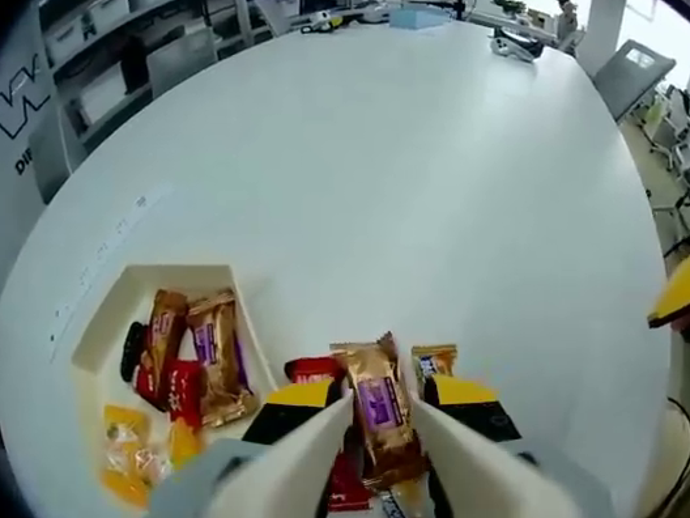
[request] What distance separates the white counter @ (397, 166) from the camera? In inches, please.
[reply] Looks like 9.8 inches.
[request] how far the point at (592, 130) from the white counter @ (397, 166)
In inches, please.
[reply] I get 15.7 inches.
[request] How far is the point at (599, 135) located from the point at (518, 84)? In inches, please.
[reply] Around 7.7 inches, point to point.
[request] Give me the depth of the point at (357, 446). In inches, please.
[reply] About 4.7 inches from the camera.
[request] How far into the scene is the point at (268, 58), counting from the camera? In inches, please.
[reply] 23.4 inches, roughly.
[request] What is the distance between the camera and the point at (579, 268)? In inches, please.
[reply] I'd say 6.5 inches.
